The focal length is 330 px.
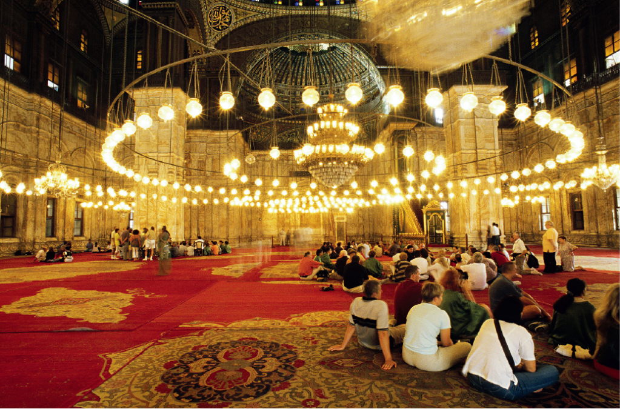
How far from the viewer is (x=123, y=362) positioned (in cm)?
250

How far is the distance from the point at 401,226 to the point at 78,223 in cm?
1522

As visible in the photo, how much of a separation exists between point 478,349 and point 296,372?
1.21 metres

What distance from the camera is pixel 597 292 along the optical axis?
15.6ft

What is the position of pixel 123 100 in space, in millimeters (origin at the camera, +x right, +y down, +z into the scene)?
(-8746, -4900, 15367)

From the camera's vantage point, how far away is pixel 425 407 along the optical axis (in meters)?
1.86

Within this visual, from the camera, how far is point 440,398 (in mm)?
1955

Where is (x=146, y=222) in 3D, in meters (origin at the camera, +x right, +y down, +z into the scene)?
(-5.79, 0.64, 11.57)

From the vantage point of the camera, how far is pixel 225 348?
280 centimetres

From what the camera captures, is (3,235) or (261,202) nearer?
(3,235)

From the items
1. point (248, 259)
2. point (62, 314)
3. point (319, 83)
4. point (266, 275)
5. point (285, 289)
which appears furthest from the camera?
point (319, 83)

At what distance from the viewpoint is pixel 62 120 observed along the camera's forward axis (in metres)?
13.4

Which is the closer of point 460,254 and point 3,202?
point 460,254

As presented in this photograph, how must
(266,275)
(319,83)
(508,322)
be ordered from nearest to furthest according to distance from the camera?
1. (508,322)
2. (266,275)
3. (319,83)

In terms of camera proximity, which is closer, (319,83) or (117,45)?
(117,45)

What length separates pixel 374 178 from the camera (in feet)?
62.2

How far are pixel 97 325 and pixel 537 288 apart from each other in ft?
20.1

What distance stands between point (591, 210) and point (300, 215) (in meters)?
14.1

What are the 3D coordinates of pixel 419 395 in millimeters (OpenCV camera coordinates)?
(663, 1157, 1976)

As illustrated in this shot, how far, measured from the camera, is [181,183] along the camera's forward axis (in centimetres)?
1197

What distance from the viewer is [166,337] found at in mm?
3084

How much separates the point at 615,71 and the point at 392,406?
49.1 ft

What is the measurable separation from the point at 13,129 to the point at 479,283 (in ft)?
48.5
